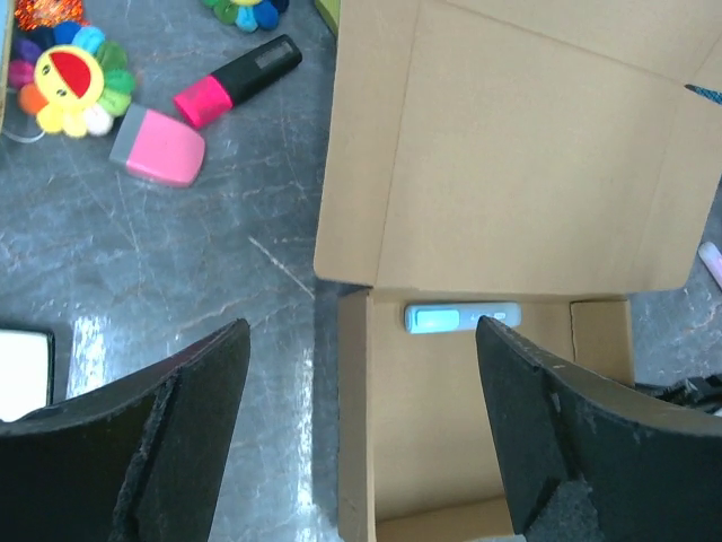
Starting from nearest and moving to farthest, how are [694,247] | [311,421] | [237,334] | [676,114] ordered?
[237,334]
[311,421]
[676,114]
[694,247]

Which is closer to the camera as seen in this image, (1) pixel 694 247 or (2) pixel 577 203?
(2) pixel 577 203

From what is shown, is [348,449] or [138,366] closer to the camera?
[138,366]

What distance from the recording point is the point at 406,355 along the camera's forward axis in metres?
0.372

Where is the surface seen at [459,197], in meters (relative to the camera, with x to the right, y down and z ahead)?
(0.065, -0.053, 0.314)

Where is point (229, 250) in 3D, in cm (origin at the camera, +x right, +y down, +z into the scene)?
(-10.1, -1.6, 32.3)

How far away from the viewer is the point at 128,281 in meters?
0.295

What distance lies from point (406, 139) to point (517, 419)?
21.7 cm

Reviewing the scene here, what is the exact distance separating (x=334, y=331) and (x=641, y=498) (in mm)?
298

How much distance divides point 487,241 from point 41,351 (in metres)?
0.295

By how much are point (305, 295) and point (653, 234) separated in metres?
0.306

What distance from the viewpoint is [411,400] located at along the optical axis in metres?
0.370

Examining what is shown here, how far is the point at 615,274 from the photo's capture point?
380 mm

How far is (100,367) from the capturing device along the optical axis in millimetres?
285

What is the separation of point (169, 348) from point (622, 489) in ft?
0.967

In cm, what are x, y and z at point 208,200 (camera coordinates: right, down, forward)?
(-11.5, -5.2, 31.9)

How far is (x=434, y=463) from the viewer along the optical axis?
375mm

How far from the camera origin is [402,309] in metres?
0.374

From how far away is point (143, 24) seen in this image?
1.016 ft

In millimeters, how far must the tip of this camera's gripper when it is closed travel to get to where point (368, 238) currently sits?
144

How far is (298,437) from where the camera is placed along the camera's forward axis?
1.091 feet

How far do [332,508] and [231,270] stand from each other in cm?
19.8

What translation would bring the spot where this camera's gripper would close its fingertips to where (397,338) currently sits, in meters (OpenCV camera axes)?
(0.027, 0.036, 0.220)

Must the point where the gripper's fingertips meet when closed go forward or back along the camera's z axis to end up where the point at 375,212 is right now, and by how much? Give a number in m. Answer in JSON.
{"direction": "forward", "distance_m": 0.137}

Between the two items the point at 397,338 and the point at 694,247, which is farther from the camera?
the point at 694,247

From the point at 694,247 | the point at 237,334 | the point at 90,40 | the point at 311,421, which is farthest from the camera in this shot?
the point at 694,247

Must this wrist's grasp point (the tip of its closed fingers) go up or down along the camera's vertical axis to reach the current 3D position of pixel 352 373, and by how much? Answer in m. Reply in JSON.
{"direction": "down", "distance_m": 0.054}
